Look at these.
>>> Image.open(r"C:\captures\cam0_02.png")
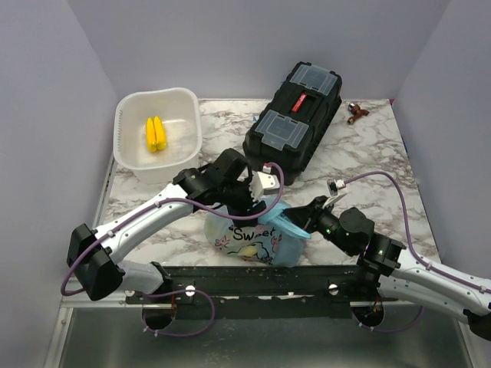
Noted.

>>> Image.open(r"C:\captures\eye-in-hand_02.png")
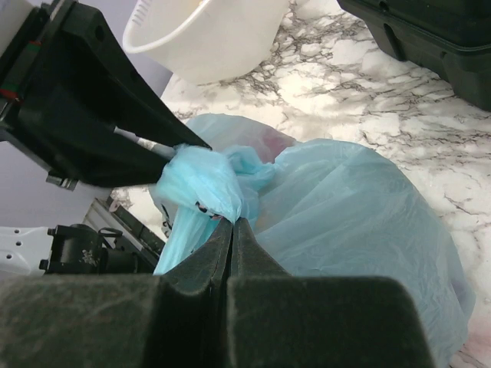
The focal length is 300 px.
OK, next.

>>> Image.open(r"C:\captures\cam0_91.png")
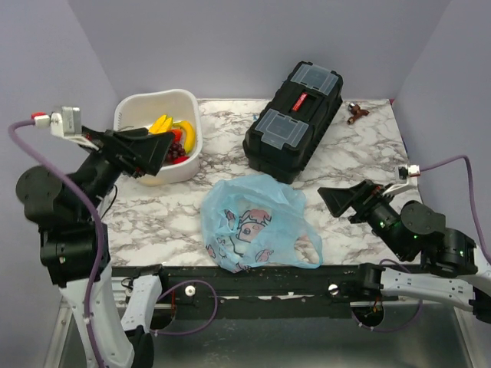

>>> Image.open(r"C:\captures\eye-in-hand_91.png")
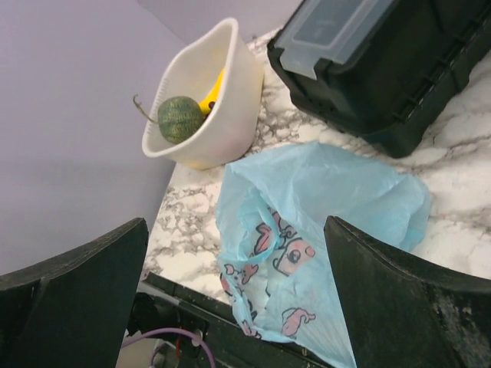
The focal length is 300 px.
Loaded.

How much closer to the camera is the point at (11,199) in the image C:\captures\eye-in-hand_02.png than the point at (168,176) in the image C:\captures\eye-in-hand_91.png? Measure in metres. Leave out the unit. 0.323
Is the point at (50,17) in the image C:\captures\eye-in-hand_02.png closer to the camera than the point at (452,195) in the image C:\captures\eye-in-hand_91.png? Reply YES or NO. YES.
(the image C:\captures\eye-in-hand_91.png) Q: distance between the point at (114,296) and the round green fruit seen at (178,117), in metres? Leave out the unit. 0.626
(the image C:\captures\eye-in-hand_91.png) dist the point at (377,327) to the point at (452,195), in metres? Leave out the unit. 0.379
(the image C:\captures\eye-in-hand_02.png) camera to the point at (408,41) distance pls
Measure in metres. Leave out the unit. 0.250
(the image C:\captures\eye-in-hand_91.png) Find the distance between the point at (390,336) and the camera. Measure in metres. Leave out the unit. 0.084
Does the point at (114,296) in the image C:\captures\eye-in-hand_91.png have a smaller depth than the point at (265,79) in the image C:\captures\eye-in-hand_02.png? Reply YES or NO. YES.
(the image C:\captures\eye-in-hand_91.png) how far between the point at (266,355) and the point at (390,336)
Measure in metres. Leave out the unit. 0.456
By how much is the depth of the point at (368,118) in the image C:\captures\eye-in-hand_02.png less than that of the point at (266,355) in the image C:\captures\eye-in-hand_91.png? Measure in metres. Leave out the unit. 0.131
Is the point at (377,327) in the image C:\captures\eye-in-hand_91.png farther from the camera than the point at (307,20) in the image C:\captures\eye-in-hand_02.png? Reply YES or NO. NO.
